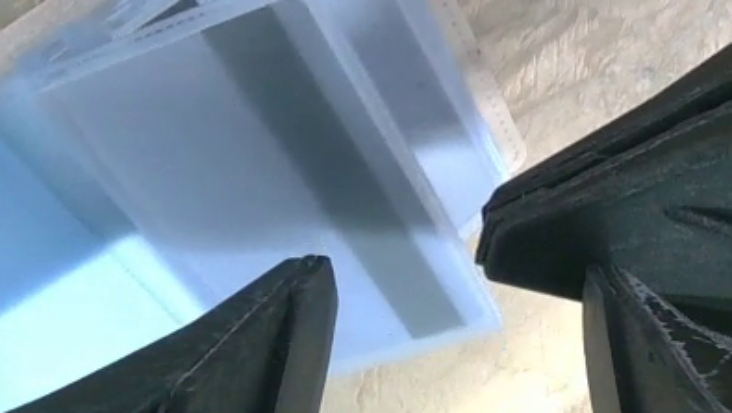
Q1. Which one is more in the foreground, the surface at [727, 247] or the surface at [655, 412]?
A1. That's the surface at [655, 412].

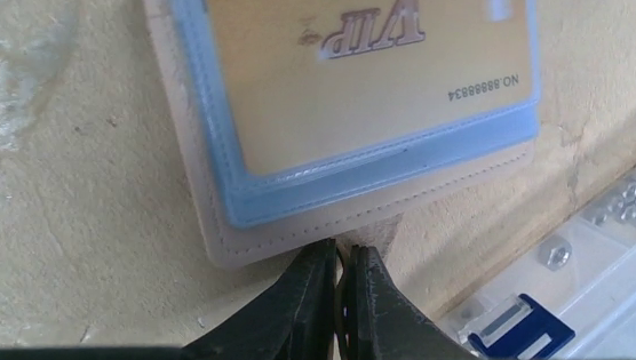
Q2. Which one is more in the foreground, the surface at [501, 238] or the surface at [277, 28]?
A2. That's the surface at [277, 28].

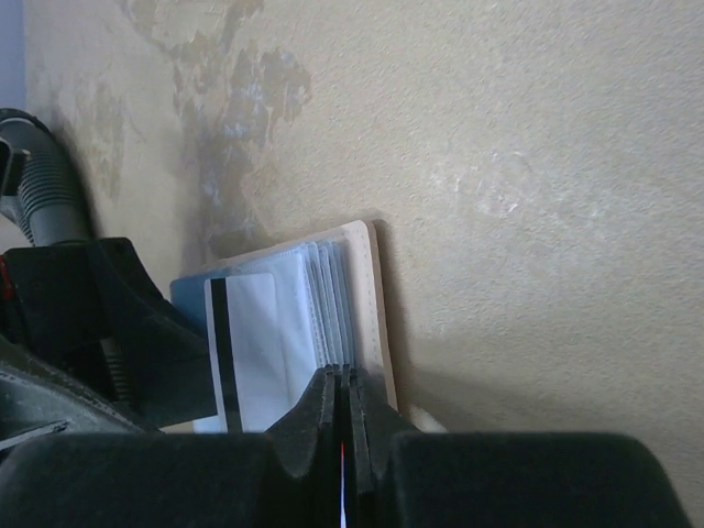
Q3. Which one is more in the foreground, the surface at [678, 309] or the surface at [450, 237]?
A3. That's the surface at [678, 309].

